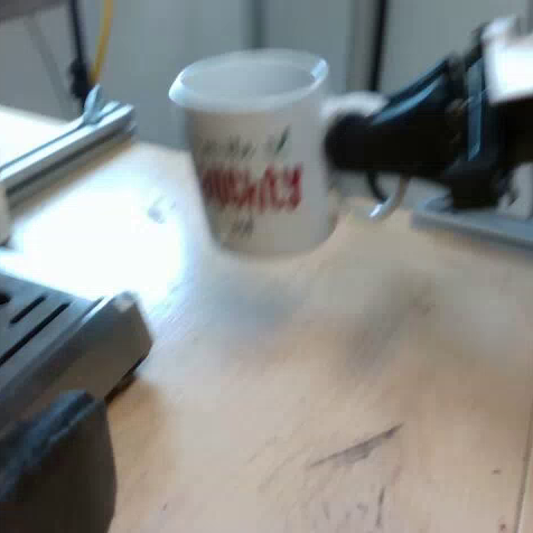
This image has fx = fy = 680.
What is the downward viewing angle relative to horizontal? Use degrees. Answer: about 33°
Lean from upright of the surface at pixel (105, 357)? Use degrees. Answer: about 10°
